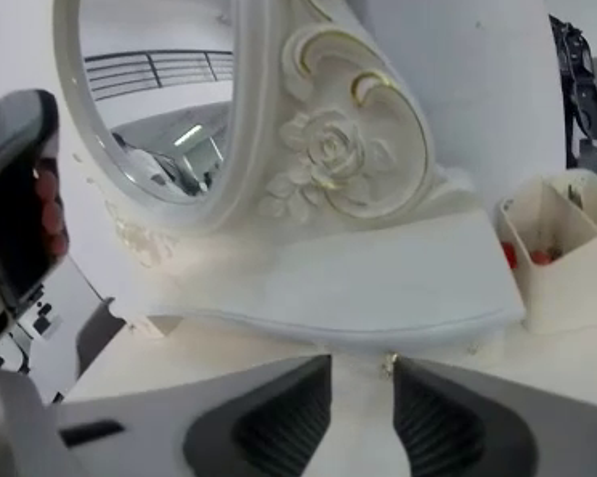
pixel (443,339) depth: 12 cm
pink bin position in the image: not found
